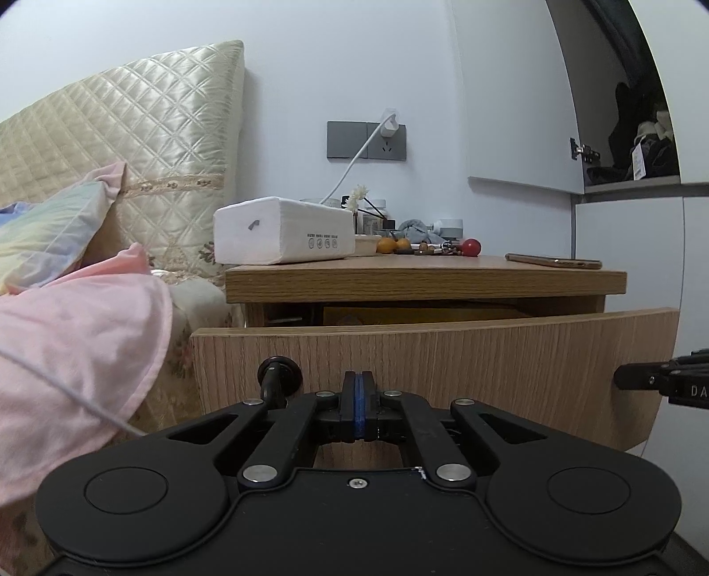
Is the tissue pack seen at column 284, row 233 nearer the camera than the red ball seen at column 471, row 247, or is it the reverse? The tissue pack.
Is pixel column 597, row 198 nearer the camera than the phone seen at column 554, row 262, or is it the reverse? The phone seen at column 554, row 262.
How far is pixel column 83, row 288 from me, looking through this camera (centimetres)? Somewhere near 22.8cm.
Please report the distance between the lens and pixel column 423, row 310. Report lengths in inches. It's about 10.1in away.
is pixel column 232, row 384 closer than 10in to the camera yep
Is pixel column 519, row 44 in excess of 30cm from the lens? yep
